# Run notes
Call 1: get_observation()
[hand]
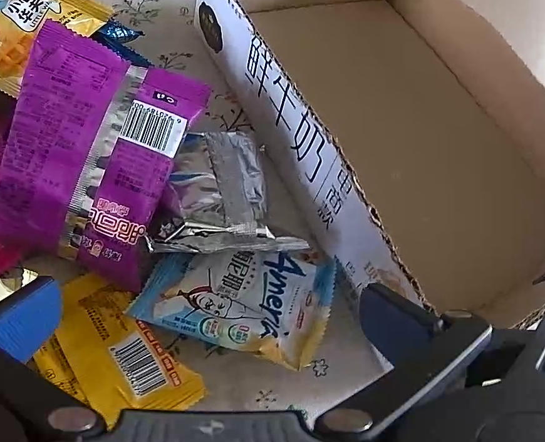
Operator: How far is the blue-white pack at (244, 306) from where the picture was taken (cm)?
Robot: 21.1 centimetres
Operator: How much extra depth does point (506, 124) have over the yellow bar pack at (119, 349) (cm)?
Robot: 13.5 centimetres
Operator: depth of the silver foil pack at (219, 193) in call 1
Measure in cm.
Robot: 21.9 centimetres
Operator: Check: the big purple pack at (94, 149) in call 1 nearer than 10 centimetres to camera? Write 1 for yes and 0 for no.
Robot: 0
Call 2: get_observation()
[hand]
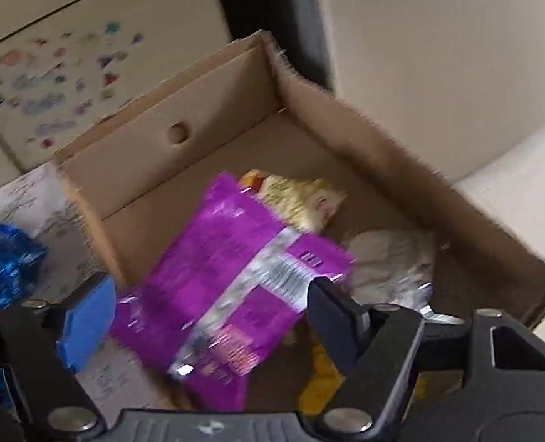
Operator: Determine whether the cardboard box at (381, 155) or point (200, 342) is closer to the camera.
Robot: Point (200, 342)
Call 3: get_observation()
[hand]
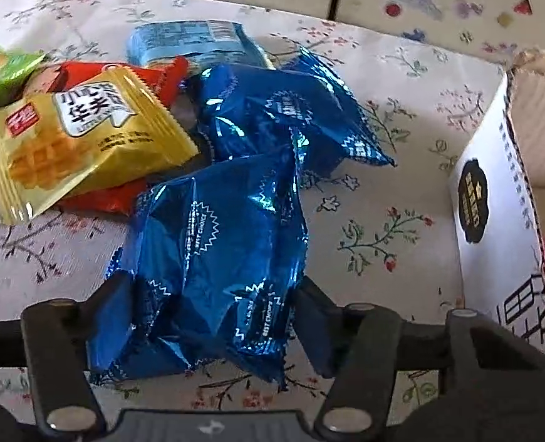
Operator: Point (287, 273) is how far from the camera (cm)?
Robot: 12.9 centimetres
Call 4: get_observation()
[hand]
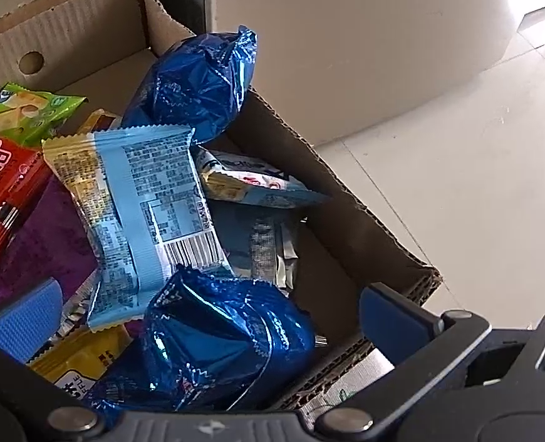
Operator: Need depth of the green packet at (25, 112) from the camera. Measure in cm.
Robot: 25.3 centimetres
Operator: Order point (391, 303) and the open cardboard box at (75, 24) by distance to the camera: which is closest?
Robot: Point (391, 303)
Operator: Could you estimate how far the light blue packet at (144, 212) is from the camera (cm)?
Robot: 18.1 centimetres
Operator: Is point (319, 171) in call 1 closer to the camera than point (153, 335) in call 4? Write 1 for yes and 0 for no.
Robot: 0
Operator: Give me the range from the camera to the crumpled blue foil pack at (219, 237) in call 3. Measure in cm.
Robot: 13.1 centimetres
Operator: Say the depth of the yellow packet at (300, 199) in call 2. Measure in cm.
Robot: 30.0 centimetres
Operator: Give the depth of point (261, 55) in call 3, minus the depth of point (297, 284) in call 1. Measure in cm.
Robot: 4.2 centimetres
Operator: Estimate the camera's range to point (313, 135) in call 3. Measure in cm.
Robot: 19.9 centimetres
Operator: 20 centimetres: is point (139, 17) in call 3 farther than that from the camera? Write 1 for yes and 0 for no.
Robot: 1
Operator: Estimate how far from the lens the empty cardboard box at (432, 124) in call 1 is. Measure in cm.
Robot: 31.7 centimetres
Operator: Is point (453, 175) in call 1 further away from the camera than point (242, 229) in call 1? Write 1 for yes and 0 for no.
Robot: 1
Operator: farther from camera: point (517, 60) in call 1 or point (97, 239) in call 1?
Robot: Point (517, 60) in call 1
